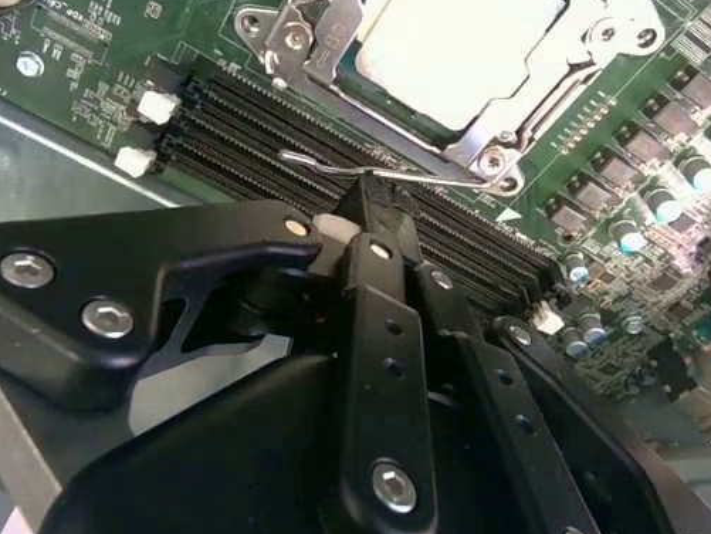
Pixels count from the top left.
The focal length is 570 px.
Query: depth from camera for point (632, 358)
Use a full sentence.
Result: In camera coordinates, point (632, 358) has a depth of 23.4 cm.
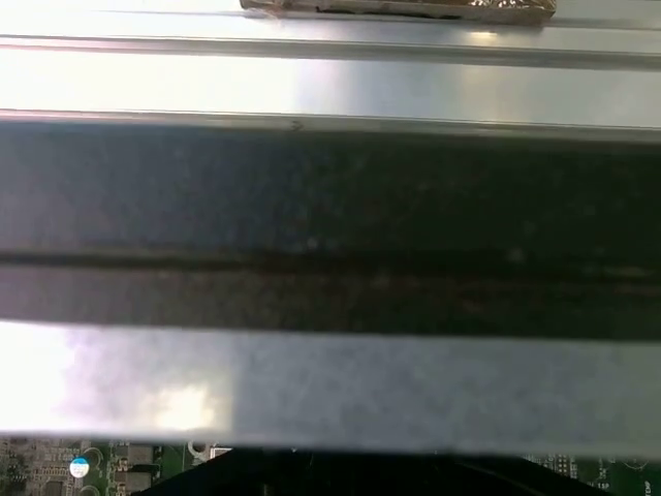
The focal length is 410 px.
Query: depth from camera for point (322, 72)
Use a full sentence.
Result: In camera coordinates, point (322, 72) has a depth of 20.8 cm.
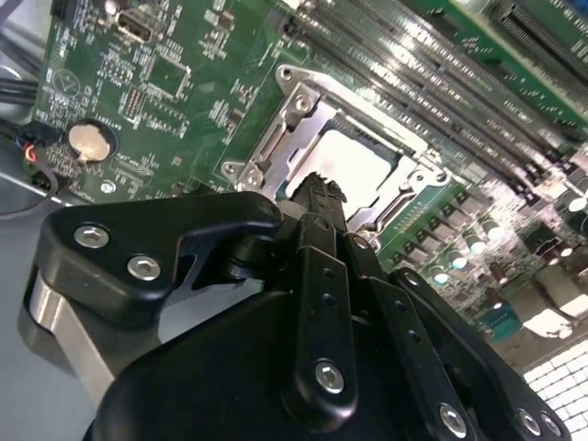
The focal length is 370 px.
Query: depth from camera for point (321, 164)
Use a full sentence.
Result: In camera coordinates, point (321, 164) has a depth of 17.8 cm.
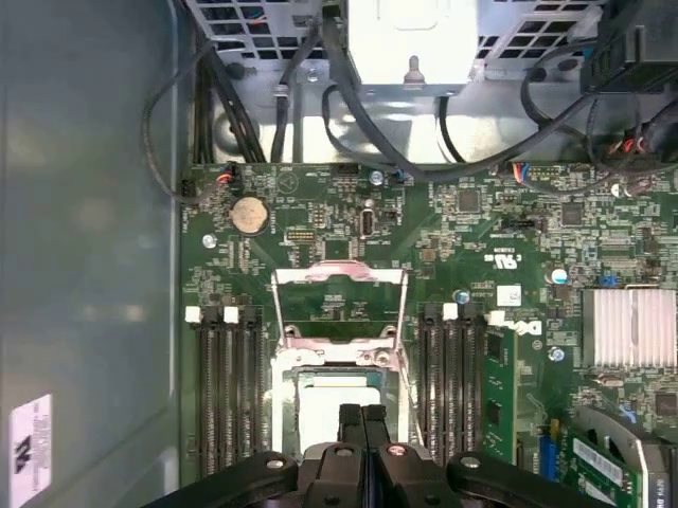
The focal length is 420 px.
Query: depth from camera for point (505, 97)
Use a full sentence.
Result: In camera coordinates, point (505, 97) has a depth of 25.0 cm.
